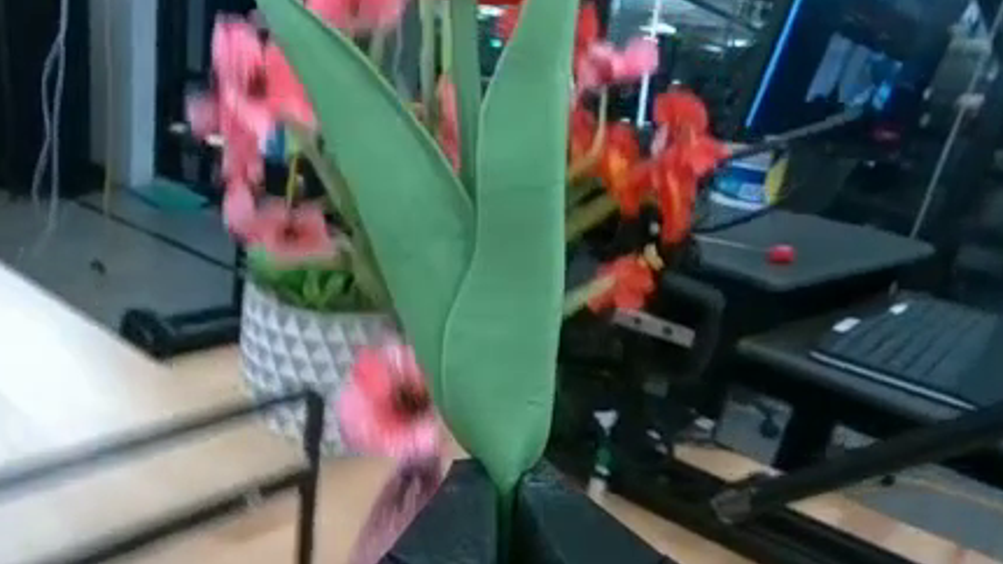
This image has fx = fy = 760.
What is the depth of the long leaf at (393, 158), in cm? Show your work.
Real size ≈ 1.3 cm
Endpoints: (348, 179), (431, 142)
Apparent size = √((431 − 348)² + (179 − 142)²) = 91 px
Depth = focal length × real size ÷ apparent size = 760 × 1.3 ÷ 91 = 10.9 cm
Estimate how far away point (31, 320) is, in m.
0.442
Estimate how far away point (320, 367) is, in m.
0.588
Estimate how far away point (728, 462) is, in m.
0.675
